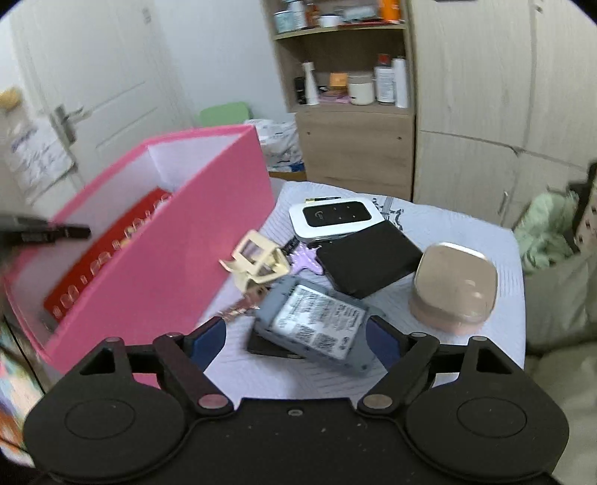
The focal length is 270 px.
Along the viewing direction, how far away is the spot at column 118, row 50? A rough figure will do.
Roughly 91 centimetres from the viewpoint.
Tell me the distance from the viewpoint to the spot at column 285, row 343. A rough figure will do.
I'd estimate 20 centimetres.
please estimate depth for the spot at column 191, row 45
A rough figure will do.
Around 112 centimetres.
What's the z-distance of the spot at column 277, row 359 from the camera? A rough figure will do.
That's 22 centimetres.
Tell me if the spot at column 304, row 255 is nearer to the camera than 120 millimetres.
no
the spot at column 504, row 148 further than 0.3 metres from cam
yes
